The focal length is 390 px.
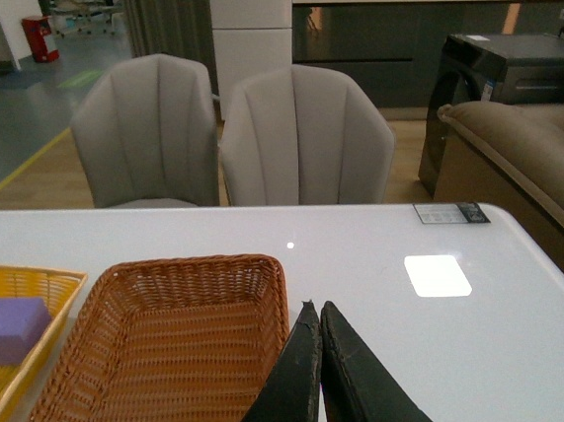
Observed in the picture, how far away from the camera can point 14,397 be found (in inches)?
16.27

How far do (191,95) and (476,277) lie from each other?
0.918 m

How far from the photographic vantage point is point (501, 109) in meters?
1.382

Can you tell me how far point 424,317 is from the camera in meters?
0.563

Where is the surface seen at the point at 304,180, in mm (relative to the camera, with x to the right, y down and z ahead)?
(65, -85, 1131)

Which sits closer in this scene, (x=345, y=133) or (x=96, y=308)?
(x=96, y=308)

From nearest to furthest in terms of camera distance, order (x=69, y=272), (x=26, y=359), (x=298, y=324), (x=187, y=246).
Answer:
(x=298, y=324), (x=26, y=359), (x=69, y=272), (x=187, y=246)

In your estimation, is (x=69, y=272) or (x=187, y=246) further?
(x=187, y=246)

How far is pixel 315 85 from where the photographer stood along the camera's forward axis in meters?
1.051

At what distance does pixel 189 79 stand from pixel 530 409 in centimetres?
111.5

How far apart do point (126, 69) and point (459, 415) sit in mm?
1234

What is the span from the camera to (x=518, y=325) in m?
0.555

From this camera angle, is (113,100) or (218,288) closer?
(218,288)

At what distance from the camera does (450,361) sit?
0.497m

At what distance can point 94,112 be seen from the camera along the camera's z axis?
4.017 ft

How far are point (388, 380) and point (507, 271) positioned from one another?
69.9 centimetres

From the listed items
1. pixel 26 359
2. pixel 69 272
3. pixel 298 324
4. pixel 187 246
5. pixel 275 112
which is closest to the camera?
pixel 298 324

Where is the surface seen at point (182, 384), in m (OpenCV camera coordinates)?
(-0.116, 0.201, 0.448)

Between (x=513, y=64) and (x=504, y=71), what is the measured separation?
37 millimetres

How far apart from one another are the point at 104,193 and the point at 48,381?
1057 mm

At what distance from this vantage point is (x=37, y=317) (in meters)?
0.482

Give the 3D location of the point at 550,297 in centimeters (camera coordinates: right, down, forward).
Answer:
(42.5, 13.7, 60.6)

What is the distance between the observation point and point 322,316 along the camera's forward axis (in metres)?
0.092
